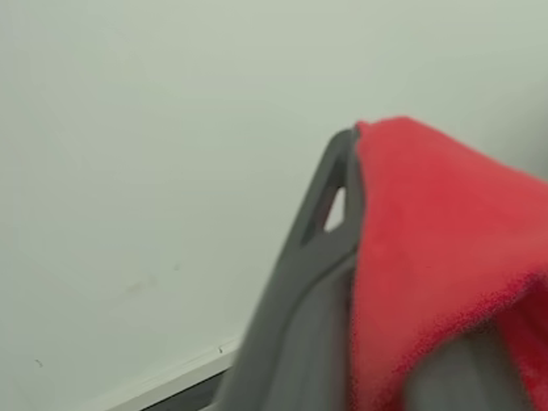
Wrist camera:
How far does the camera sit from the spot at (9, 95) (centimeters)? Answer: About 54.2 centimeters.
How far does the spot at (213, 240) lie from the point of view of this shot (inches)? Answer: About 27.0 inches.
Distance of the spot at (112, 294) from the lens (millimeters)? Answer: About 675 millimeters.
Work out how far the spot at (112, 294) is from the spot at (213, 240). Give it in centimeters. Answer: About 11.1 centimeters.
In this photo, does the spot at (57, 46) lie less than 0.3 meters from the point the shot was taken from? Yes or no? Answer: No.
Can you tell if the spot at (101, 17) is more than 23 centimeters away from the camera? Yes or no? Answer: Yes.
